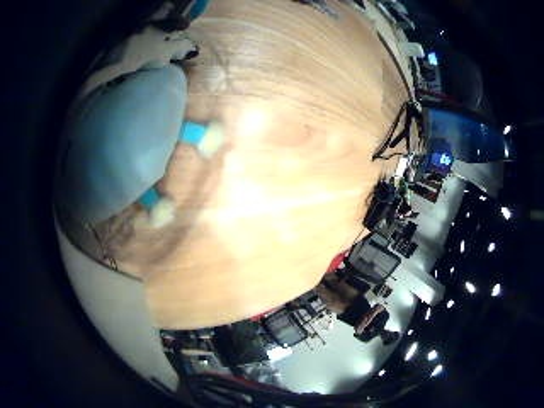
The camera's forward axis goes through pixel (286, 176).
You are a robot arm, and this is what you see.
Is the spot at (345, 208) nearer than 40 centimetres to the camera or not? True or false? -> true
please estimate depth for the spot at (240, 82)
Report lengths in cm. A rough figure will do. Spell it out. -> seven centimetres
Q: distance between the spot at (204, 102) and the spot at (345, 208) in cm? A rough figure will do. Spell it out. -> twenty-three centimetres
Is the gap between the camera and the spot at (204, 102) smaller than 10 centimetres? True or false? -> true
